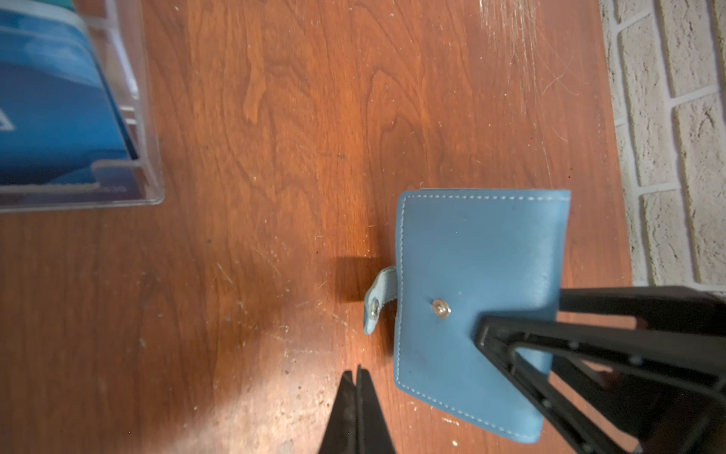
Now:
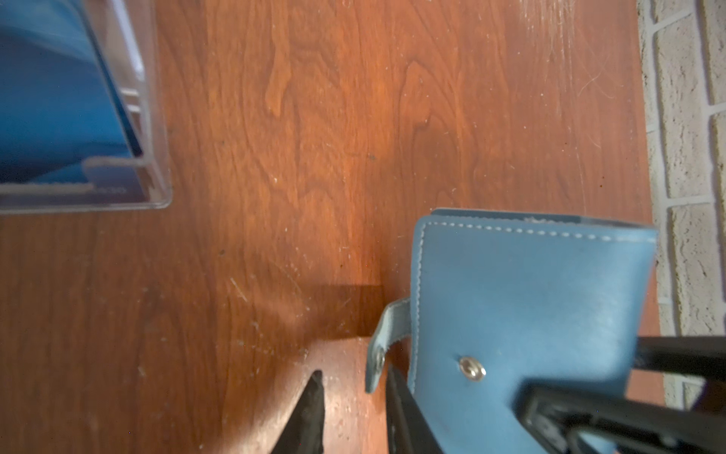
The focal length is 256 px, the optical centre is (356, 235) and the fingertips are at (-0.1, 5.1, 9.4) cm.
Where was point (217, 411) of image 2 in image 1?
[209, 377]
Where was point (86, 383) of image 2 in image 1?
[96, 351]
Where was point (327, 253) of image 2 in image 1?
[303, 241]
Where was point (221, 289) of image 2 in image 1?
[209, 273]
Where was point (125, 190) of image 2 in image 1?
[125, 189]
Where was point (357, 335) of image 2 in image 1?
[333, 313]
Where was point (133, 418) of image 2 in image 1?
[136, 382]
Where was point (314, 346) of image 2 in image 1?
[294, 323]
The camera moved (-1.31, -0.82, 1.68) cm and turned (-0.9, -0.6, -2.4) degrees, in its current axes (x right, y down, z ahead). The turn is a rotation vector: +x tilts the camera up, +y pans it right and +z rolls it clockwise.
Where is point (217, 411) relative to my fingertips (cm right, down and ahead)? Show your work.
Same point in image 1: (209, 377)
Lens distortion: small
Corrected for the turn = (209, 377) rotated by (0.9, 0.6, 2.4) degrees = (208, 365)
Parallax in y = 365 - 411 = -46 px
Pixels from centre = 365 - 235 = 130 px
Depth = (focal length · move down - pixels from centre · move ahead) / parallax = (256 · (-0.82) - 130 · 1.68) / (-46) = (-209.92 - 218.4) / (-46) = -428.32 / (-46) = 9.3 cm
Right of the camera ≈ -5.0 cm
Down from the camera ≈ 5.9 cm
From the fingertips = (right, down, depth) - fingertips = (-5.0, 5.9, 9.3) - (-0.1, 5.1, 9.4) = (-4.9, 0.8, -0.1) cm
Between the fingers? maybe
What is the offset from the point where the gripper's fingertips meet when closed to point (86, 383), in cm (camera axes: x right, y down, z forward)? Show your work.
Same point in image 1: (96, 351)
Lens distortion: small
Corrected for the turn = (96, 351) rotated by (0.9, 0.6, 2.4) degrees = (99, 334)
Parallax in y = 334 - 383 = -49 px
Pixels from centre = 334 - 235 = 99 px
Depth = (focal length · move down - pixels from centre · move ahead) / parallax = (256 · (-0.82) - 99 · 1.68) / (-49) = (-209.92 - 166.32) / (-49) = -376.24 / (-49) = 7.7 cm
Right of the camera ≈ -8.1 cm
Down from the camera ≈ 4.1 cm
From the fingertips = (right, down, depth) - fingertips = (-8.1, 4.1, 7.7) - (-0.1, 5.1, 9.4) = (-8.0, -1.0, -1.7) cm
Between the fingers? no
